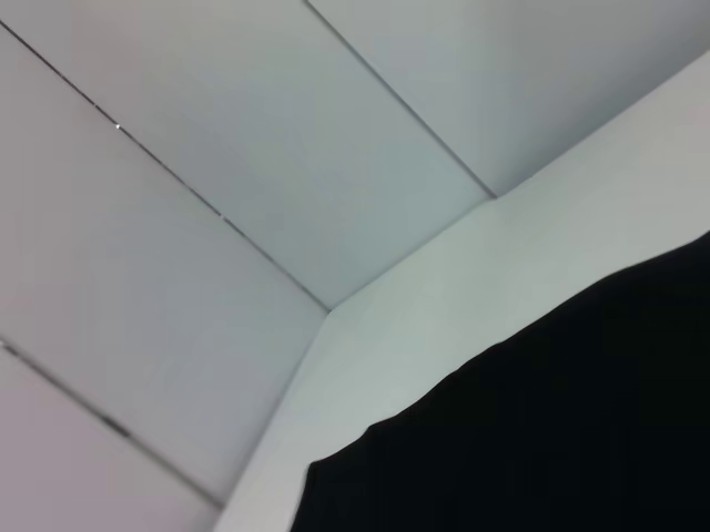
The spot at pixel (432, 104) is how far from the camera? Answer in centimeters. A rough figure will do. Spell it out.
Eighty-nine centimetres.
The spot at pixel (332, 458) and the spot at pixel (225, 201): which is further from the camera?
The spot at pixel (225, 201).
Estimate how far from the lens the spot at pixel (200, 129) is. Answer in centimeters. A rough figure will do. Spell it out.
One hundred two centimetres.
delta depth the spot at pixel (323, 440) vs the spot at pixel (627, 467)? Answer in centimeters. A rough figure will do. Spell it out.
Forty-two centimetres.
depth of the spot at pixel (649, 351)
Answer in centimeters. A rough figure will do. Spell it out.
Forty-eight centimetres.
I want to know how far the spot at pixel (225, 201) is from the spot at pixel (323, 440). Answer in centimeters. A rough figure will do. Spell it out.
Forty-five centimetres.
How far is the spot at pixel (200, 129) located from the spot at pixel (332, 458)? Answer in centimeters. A rough figure will do. Spell it out.
Fifty-four centimetres.
